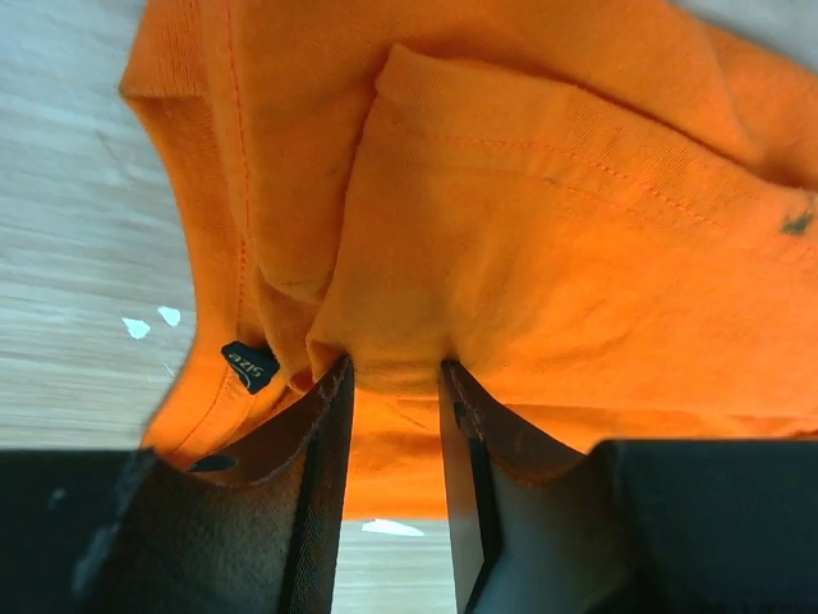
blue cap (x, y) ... Not found.
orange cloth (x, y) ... 550,230
